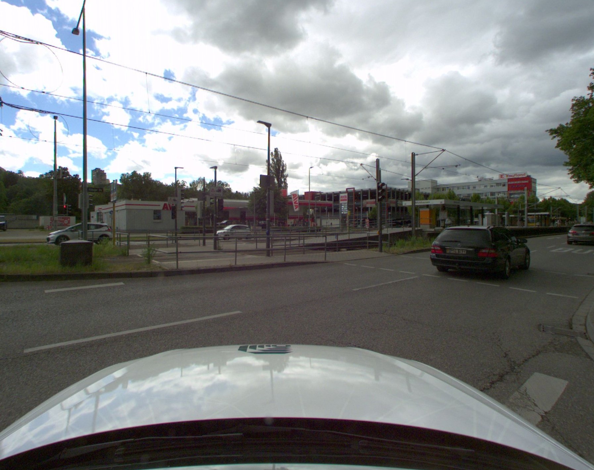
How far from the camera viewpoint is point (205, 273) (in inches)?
348

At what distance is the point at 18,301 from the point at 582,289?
1219 cm

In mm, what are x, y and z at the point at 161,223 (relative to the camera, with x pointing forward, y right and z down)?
(44937, -19985, -1685)

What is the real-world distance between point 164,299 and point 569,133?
47.4 meters

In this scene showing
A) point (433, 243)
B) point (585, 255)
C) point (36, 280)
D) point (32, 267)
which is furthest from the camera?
point (585, 255)

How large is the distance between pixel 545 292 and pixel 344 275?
4411mm

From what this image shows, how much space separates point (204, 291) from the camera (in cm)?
678

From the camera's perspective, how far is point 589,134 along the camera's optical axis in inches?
1583

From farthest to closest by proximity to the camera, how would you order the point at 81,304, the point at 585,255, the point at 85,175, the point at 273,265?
the point at 585,255
the point at 85,175
the point at 273,265
the point at 81,304

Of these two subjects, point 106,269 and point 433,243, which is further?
point 433,243

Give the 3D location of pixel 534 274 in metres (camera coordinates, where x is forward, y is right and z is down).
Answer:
(10.54, 6.96, 1.13)

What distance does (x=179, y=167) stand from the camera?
21.6 meters

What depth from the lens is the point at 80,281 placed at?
7.13 m

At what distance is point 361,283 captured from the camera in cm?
823

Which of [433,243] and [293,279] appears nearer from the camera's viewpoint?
[293,279]

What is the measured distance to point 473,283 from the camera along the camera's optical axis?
8.71m

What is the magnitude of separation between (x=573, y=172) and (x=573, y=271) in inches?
1517

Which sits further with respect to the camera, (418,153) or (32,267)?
(418,153)

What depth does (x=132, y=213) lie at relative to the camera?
42.1 m

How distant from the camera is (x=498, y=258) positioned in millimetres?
8989

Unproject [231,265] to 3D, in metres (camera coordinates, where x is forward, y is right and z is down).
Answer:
(9.59, -2.03, 0.91)

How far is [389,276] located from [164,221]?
42.2 metres

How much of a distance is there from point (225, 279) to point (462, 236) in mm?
7156
